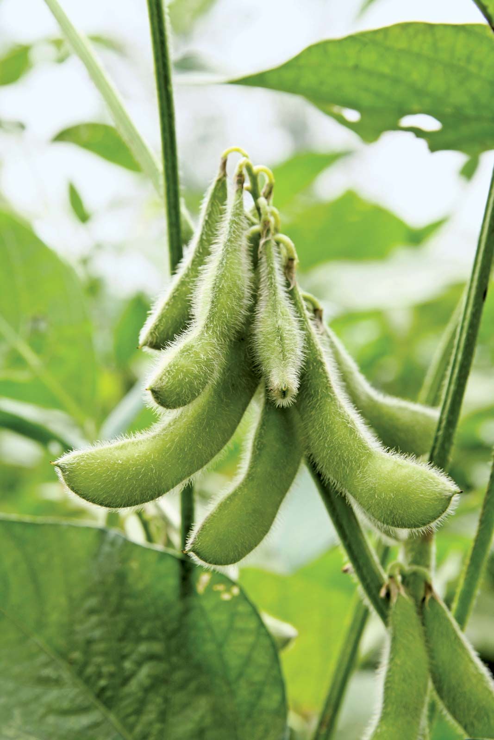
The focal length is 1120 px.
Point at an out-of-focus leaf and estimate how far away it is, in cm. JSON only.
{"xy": [309, 619], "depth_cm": 35.8}
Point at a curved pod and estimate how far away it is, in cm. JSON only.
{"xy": [164, 444], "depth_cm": 21.5}
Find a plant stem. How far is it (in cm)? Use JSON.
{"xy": [355, 545], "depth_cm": 23.7}
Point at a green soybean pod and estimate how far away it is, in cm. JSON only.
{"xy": [361, 451], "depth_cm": 21.7}
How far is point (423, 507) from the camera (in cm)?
20.7
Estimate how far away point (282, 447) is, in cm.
22.4
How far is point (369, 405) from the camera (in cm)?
25.2
